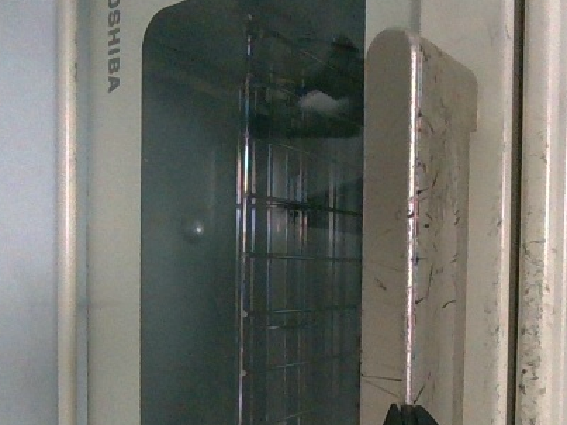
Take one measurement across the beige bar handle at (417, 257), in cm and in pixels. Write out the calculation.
Actual size ≈ 6.3 cm
Edges: (414, 401), (423, 38)
Apparent size = √((423 - 414)² + (401 - 38)²) = 363 px
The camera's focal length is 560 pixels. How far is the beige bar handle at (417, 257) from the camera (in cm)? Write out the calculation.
Depth = focal length · actual size / apparent size = 560 · 6.3 / 363 = 9.7 cm
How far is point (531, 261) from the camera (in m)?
0.112
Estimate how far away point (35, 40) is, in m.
0.221
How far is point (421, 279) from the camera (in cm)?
9.8
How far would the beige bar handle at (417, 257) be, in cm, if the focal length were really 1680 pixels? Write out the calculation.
Depth = focal length · actual size / apparent size = 1680 · 6.3 / 363 = 29.2 cm
